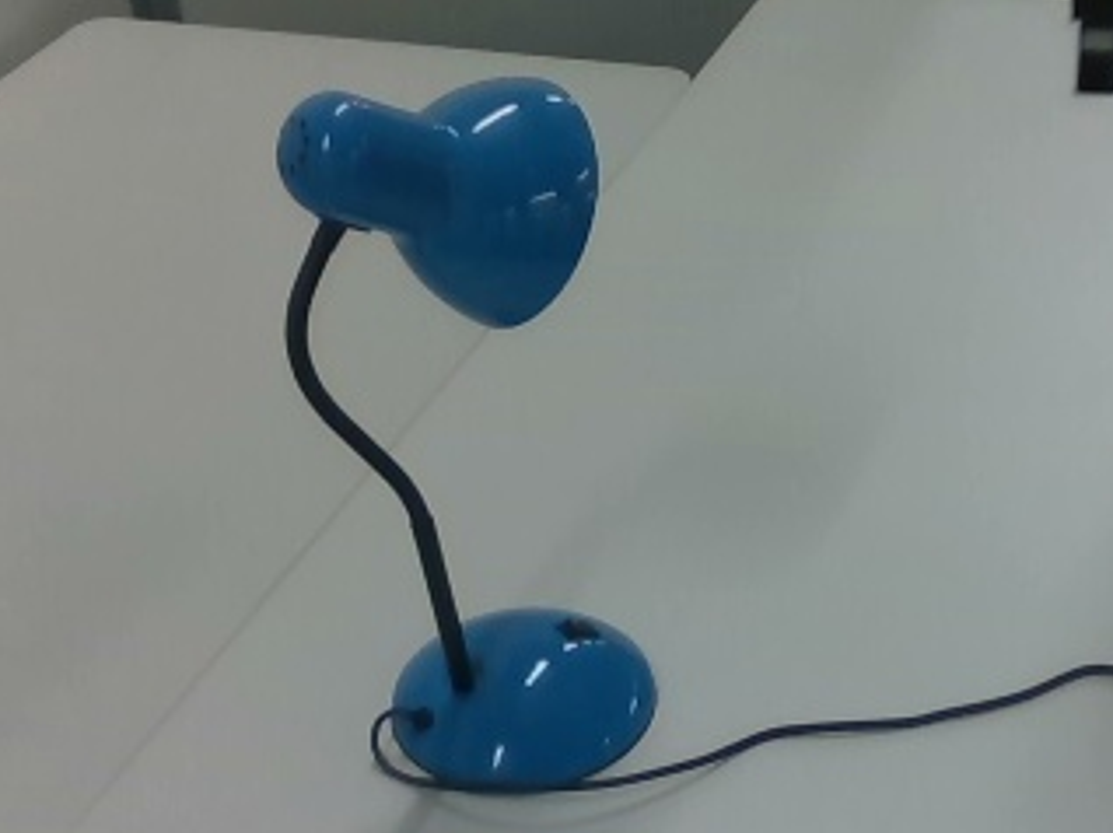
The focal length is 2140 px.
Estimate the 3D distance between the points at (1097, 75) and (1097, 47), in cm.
1.4
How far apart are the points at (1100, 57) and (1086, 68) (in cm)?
0.9
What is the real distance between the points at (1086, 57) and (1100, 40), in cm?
1.1
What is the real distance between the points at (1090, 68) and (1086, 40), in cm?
1.4
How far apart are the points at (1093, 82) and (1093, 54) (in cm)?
1.5
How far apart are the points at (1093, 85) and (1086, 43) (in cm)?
2.5
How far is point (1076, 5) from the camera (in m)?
1.022
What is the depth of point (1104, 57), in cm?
105.3
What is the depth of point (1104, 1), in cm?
102.2
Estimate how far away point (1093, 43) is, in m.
1.050
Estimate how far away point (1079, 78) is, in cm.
106.9
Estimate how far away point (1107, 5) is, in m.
1.021
